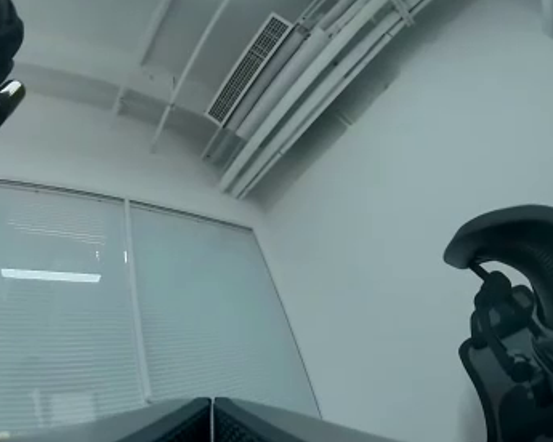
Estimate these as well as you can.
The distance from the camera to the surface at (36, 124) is 4 ft.
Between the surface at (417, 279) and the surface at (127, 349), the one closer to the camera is the surface at (127, 349).
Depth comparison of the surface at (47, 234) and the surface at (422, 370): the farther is the surface at (422, 370).
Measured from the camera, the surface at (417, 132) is 5 ft away.
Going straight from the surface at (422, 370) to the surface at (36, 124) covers 10 ft.
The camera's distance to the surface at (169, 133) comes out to 8 ft.
